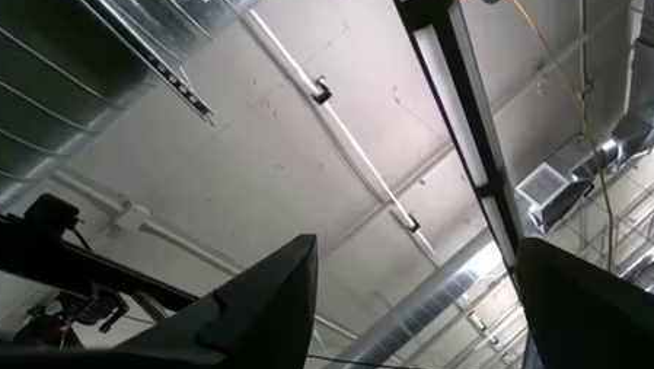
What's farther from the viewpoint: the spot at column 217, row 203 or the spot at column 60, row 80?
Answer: the spot at column 217, row 203
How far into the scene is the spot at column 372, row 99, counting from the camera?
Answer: around 2.76 m
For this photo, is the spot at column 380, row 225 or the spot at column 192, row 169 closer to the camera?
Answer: the spot at column 192, row 169
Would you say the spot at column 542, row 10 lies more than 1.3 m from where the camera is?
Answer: yes
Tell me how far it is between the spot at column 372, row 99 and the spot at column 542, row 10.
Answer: around 1.30 m
